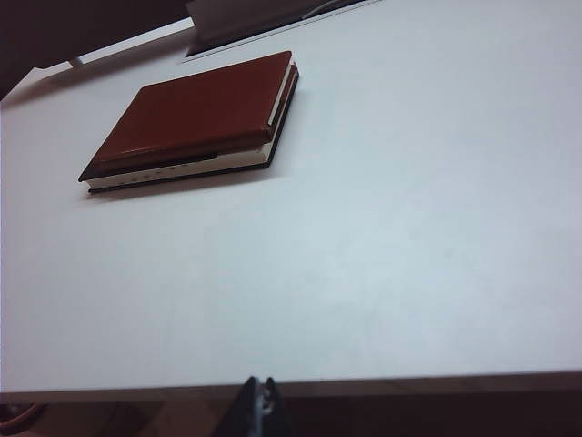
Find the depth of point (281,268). 0.327 m
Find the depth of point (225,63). 0.645 m
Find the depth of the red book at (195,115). 0.455 m
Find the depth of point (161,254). 0.388 m
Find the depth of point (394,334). 0.259 m
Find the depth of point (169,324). 0.327 m
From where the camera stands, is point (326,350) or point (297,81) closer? point (326,350)
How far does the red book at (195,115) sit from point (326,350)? 0.302 m
